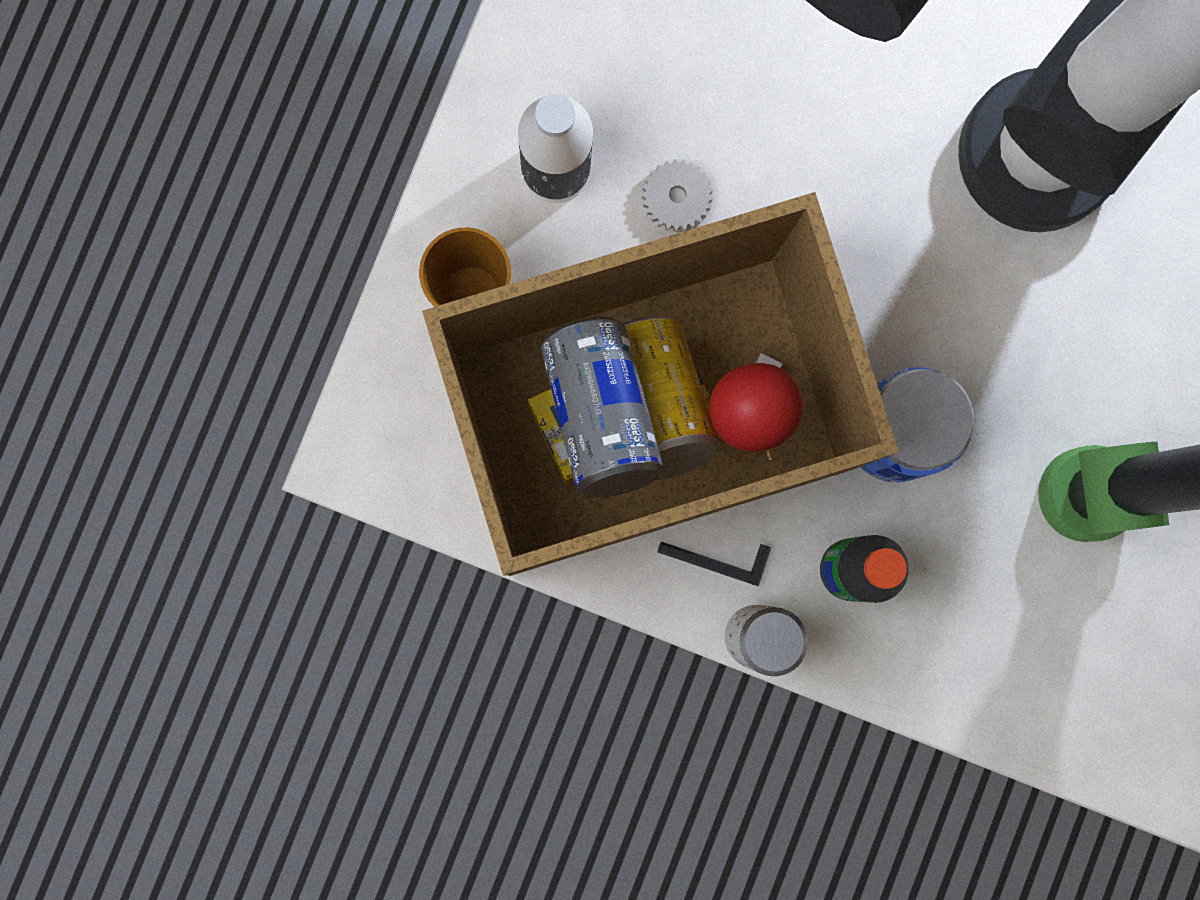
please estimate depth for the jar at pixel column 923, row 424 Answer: around 1.41 meters
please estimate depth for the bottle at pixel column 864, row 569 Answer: around 1.37 meters
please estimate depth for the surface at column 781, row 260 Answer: around 1.50 meters
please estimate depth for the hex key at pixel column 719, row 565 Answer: around 1.52 meters
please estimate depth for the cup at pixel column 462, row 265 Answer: around 1.53 meters
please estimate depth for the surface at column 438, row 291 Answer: around 1.50 meters
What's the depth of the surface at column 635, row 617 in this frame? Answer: around 1.52 meters
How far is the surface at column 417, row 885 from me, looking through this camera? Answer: around 2.17 meters
